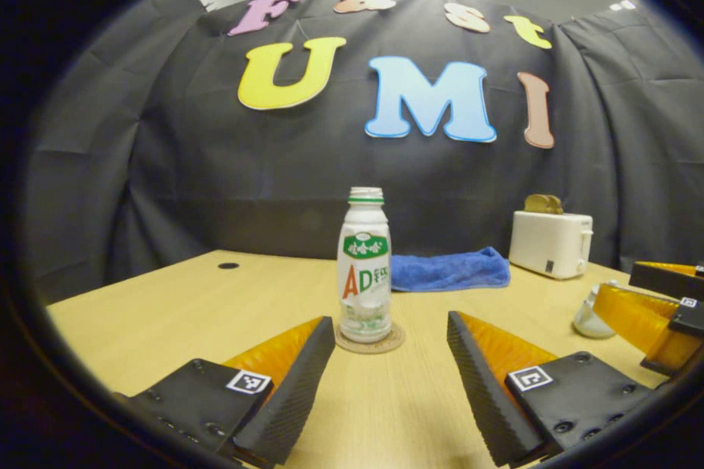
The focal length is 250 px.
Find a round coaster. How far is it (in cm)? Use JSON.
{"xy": [393, 340], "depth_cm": 26.5}
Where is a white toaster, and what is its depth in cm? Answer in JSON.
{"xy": [553, 237], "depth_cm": 46.8}
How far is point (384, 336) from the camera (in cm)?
26.5
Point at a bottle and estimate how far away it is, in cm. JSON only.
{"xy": [362, 248], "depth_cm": 24.8}
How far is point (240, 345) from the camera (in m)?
0.216
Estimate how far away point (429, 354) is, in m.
0.239
